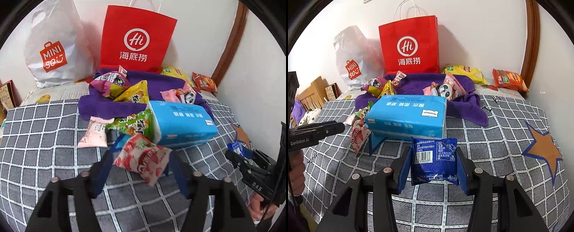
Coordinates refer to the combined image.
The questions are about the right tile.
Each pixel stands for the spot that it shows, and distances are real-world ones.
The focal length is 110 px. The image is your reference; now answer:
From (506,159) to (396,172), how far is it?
0.632 ft

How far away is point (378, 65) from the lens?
0.405 meters

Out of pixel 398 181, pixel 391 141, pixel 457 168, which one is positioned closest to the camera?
pixel 398 181

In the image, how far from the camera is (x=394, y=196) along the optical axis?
12.7 centimetres

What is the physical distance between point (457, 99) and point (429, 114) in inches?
5.60

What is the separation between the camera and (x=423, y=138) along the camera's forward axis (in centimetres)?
19.6

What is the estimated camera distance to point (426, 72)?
405mm

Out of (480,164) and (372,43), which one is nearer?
(480,164)

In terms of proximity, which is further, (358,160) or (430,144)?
(358,160)

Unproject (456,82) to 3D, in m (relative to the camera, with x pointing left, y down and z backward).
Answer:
(-0.063, -0.105, -0.279)

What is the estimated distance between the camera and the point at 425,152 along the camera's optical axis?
105 millimetres

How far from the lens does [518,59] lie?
1.220 ft

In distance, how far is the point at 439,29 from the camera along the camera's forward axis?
35.7cm

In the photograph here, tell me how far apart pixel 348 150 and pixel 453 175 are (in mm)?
229

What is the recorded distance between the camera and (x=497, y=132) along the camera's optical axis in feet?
0.697

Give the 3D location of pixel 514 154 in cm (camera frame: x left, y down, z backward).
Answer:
(-16.3, 6.6, -16.9)

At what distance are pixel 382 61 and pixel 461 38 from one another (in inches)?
14.86

